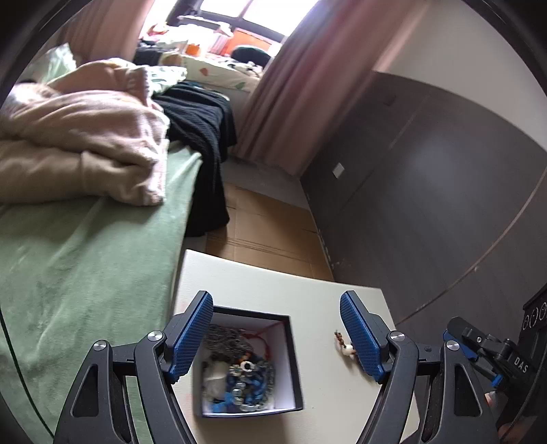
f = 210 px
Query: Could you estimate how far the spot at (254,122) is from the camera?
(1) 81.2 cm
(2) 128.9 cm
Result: 2
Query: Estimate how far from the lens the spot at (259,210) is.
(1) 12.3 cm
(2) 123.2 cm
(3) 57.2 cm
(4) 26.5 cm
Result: 2
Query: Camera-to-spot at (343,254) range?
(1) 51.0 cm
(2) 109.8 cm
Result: 2
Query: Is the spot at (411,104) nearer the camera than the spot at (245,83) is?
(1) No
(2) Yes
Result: 2
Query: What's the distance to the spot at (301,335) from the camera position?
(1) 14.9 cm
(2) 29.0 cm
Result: 2
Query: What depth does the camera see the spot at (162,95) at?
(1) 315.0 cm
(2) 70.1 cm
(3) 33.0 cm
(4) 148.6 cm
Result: 2
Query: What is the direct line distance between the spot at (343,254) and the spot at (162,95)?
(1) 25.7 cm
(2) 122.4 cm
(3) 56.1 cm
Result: 2
